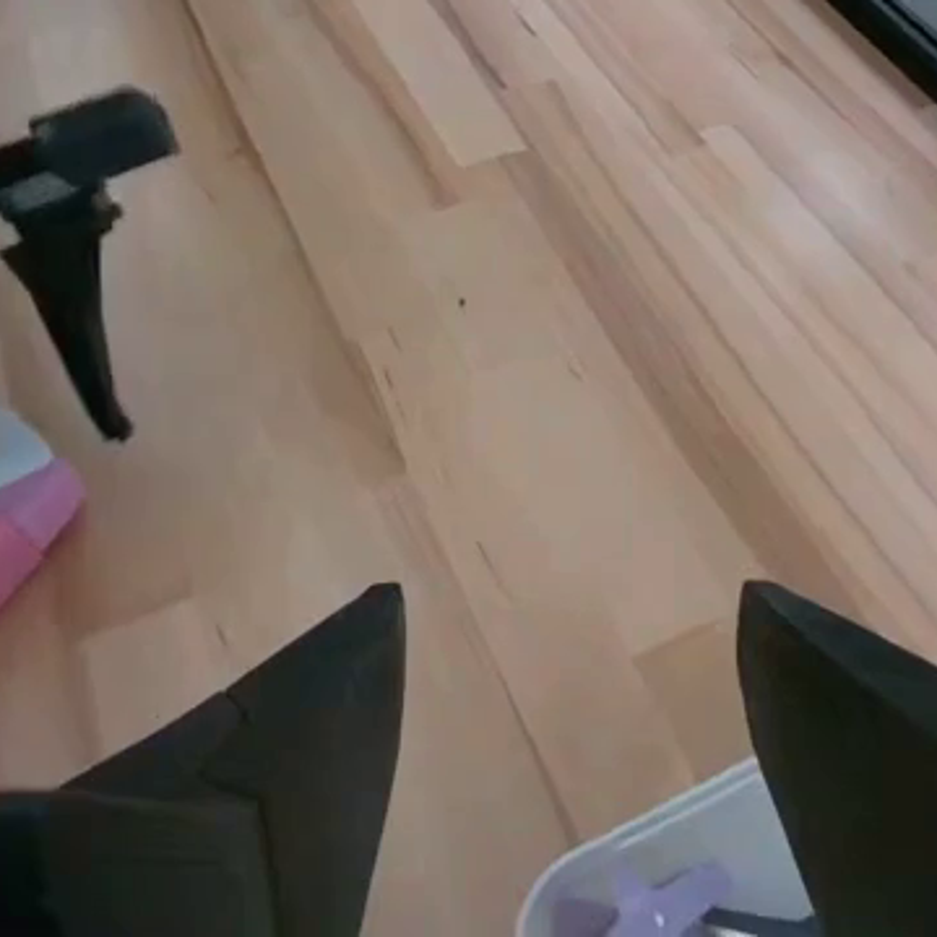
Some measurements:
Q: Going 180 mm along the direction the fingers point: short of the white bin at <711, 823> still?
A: no
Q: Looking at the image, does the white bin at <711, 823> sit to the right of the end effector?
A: yes
